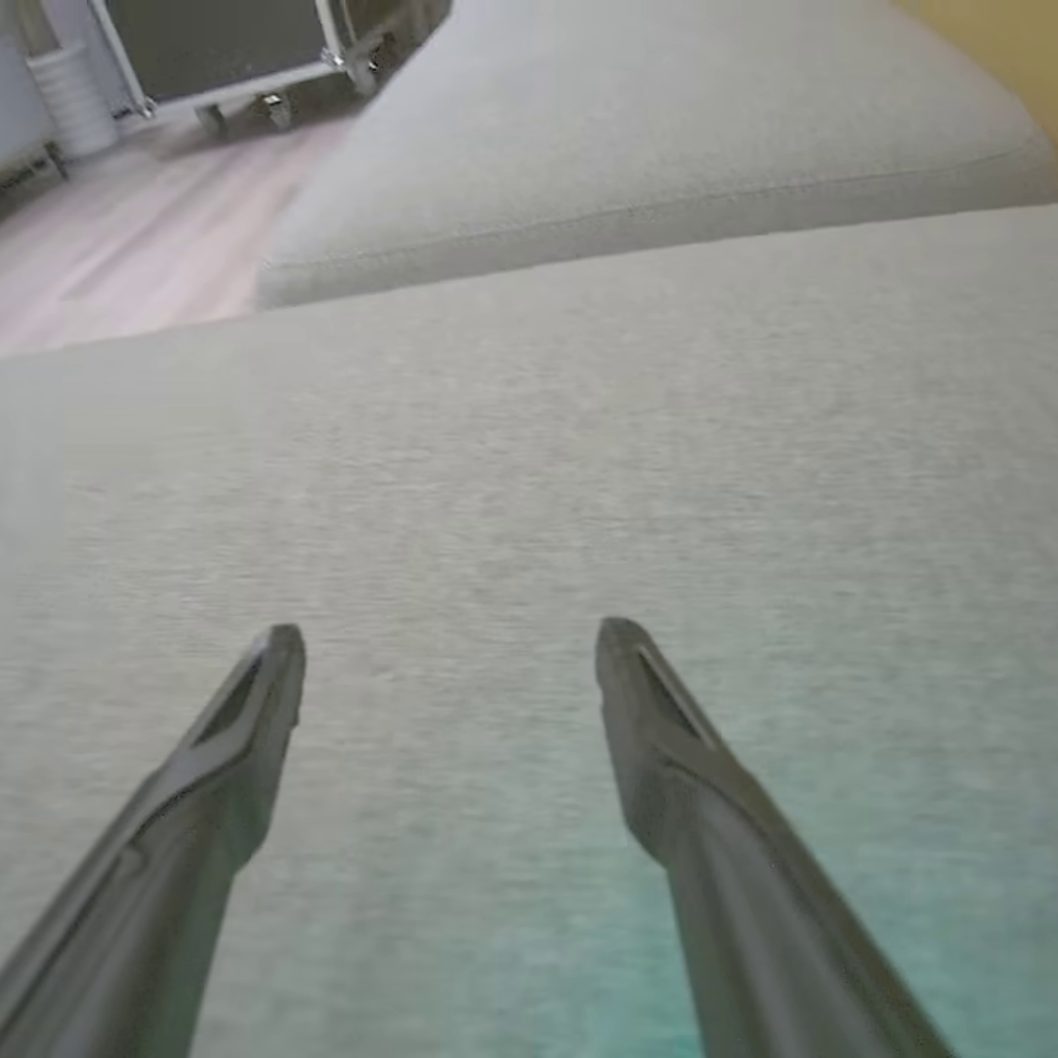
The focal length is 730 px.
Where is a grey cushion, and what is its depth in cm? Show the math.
Location: (592, 127)
Endpoints: (329, 160), (983, 72)
Span in pixels = √((983 - 329)² + (160 - 72)²) = 660 px
True span ≈ 49.4 cm
Distance = focal length · true span / span in pixels = 730 · 49.4 / 660 = 54.6 cm
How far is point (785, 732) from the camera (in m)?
0.14
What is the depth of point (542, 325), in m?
0.27
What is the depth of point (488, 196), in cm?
49.7
